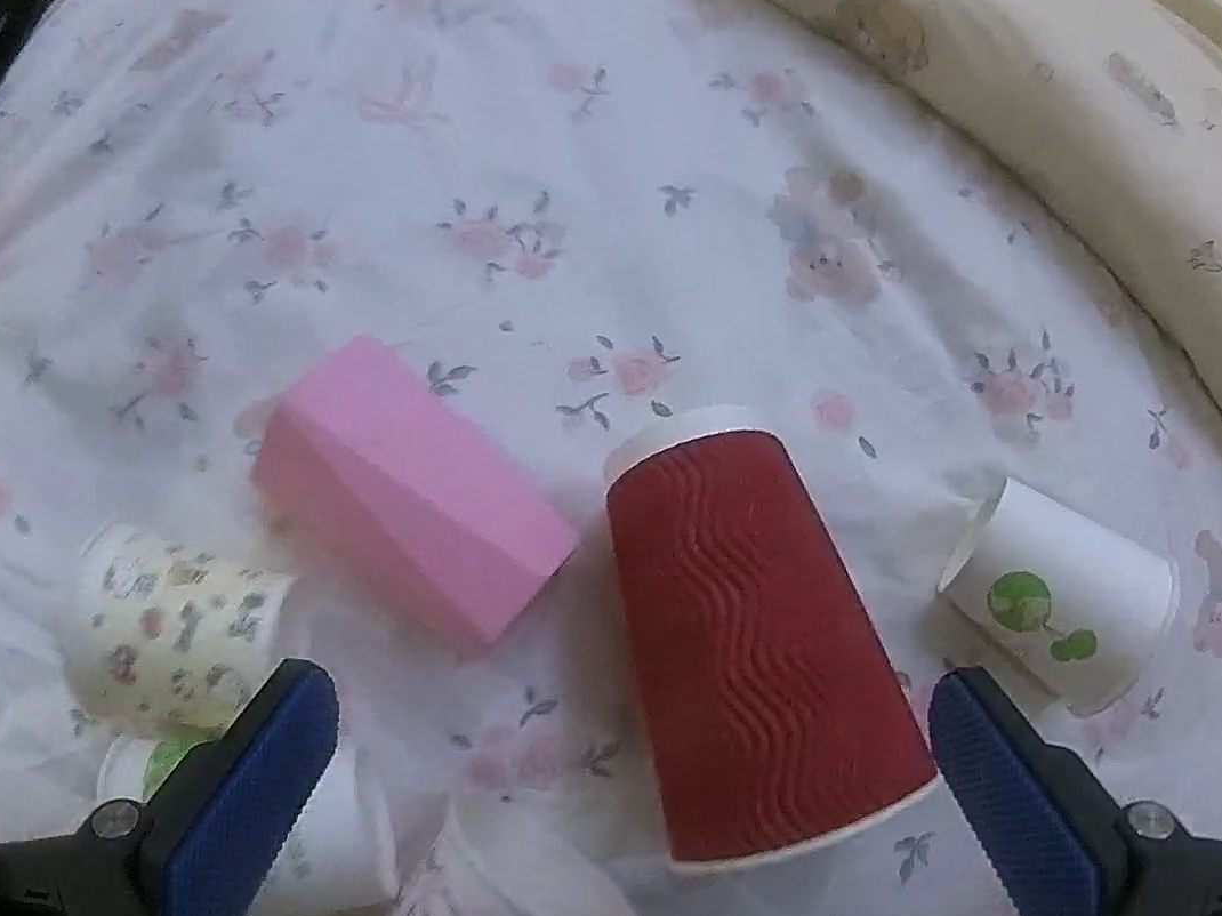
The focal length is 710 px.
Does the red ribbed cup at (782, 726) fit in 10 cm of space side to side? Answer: Yep
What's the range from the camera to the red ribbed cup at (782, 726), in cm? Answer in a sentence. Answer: Looking through the camera, the red ribbed cup at (782, 726) is about 16.7 cm away.
